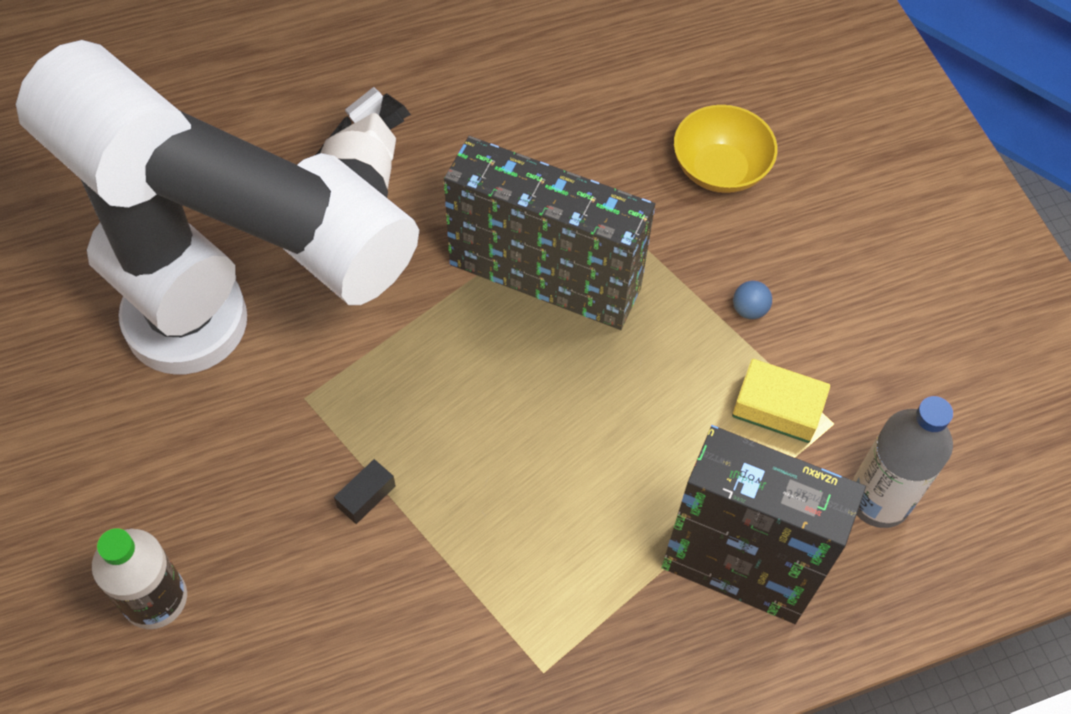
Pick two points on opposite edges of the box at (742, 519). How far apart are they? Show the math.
Physical size ~ 14.1 cm
Endpoints: (683, 496), (838, 558)
Size in pixels = sqrt((838 - 683)**2 + (558 - 496)**2) = 167 px
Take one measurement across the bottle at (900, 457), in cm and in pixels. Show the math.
Physical size ~ 6.5 cm
Endpoints: (875, 440), (933, 481)
Size in pixels = sqrt((933 - 875)**2 + (481 - 440)**2) = 71 px
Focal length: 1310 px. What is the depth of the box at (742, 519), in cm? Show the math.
Distance from the camera = focal length * physical size / size in pixels = 1310 * 14.1 / 167 = 110.6 cm
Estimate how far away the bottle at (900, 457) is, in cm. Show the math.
Distance from the camera = focal length * physical size / size in pixels = 1310 * 6.5 / 71 = 119.9 cm
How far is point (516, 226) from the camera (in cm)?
135.7
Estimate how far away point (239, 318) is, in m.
1.410
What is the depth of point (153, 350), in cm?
138.6
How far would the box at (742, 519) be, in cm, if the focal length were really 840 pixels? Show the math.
Distance from the camera = focal length * physical size / size in pixels = 840 * 14.1 / 167 = 70.9 cm
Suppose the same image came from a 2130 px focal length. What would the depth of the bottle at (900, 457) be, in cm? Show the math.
Distance from the camera = focal length * physical size / size in pixels = 2130 * 6.5 / 71 = 195.0 cm
